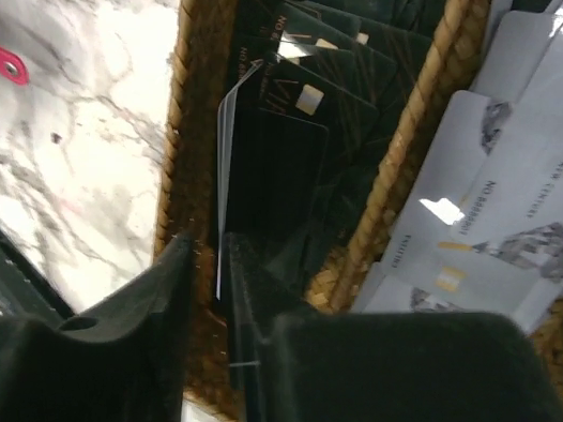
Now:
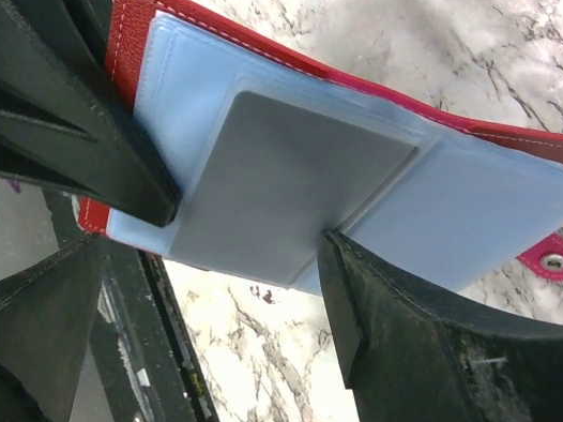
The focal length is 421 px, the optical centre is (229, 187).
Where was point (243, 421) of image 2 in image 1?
[37, 246]
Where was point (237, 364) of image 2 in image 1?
[10, 202]
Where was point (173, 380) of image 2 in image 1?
[1, 258]
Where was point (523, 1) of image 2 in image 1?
out of view
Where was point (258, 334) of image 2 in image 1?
[4, 164]
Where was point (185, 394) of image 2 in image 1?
[11, 262]
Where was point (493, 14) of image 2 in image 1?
out of view
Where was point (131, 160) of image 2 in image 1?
out of view
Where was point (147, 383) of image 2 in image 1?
out of view
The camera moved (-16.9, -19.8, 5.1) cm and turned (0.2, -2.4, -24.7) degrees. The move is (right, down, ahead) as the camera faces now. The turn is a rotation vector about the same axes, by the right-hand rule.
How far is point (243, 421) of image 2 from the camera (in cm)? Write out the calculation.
Same point in image 1: (37, 246)
Lens distortion: small
Corrected for the turn = (37, 246) rotated by (-0.2, 2.4, 24.7) degrees = (50, 166)
Shift in y = 166 - 421 = -255 px
Pixels from centre = 166 - 187 = -21 px
Depth = (focal length × move down - pixels from centre × move ahead) / shift = (421 × (-19.8) - (-21) × 5.1) / (-255) = (-8335.8 - (-107.1)) / (-255) = -8228.7 / (-255) = 32.3 cm
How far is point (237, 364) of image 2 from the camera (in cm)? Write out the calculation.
Same point in image 1: (10, 202)
Lens distortion: small
Corrected for the turn = (10, 202) rotated by (-0.2, 2.4, 24.7) degrees = (45, 116)
Shift in y = 116 - 364 = -248 px
Pixels from centre = 116 - 187 = -71 px
Depth = (focal length × move down - pixels from centre × move ahead) / shift = (421 × (-19.8) - (-71) × 5.1) / (-248) = (-8335.8 - (-362.1)) / (-248) = -7973.7 / (-248) = 32.2 cm
